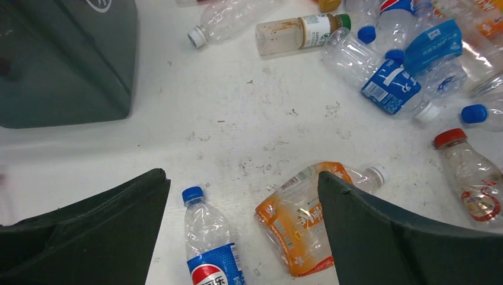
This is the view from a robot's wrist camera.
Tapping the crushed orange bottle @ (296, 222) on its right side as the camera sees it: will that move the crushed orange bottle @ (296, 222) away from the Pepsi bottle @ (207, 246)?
No
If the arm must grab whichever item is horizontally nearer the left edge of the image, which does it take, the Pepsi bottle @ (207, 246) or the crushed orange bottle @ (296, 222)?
The Pepsi bottle
